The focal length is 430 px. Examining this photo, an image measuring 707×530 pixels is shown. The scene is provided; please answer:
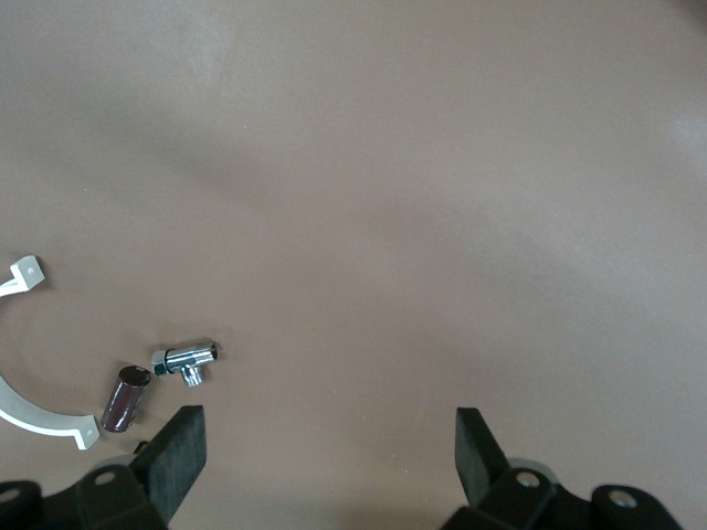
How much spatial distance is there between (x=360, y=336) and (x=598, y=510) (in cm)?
32.9

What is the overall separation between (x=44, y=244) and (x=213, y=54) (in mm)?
233

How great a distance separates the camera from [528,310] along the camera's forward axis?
0.416 meters

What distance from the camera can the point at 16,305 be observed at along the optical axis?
1.340 ft

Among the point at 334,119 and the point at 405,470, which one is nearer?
the point at 334,119

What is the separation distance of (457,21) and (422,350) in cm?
29.3

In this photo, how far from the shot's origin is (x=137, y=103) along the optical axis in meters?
0.356

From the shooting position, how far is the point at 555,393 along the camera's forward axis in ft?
1.456

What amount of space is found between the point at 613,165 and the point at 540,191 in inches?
2.62

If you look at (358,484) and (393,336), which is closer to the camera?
(393,336)

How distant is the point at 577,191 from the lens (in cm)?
38.2

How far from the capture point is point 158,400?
44.0cm

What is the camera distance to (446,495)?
1.579 feet

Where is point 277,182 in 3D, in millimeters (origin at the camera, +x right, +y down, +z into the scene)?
(-70, -77, 377)

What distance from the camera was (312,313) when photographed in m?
0.413

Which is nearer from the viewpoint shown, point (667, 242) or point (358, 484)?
point (667, 242)

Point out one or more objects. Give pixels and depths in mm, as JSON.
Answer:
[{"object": "brown cylinder", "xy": [125, 399], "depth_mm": 412}]

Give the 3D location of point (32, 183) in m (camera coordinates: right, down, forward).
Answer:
(-0.286, -0.076, 0.374)
